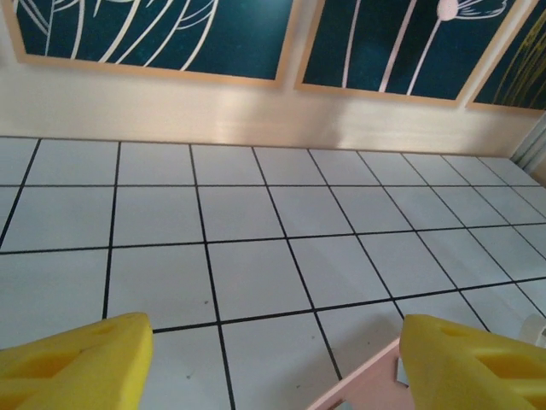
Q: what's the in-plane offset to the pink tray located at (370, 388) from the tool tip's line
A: 0.087 m right; 0.207 m down
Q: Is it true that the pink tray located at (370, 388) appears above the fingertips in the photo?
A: no
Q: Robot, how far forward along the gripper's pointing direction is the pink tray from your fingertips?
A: 0.129 m
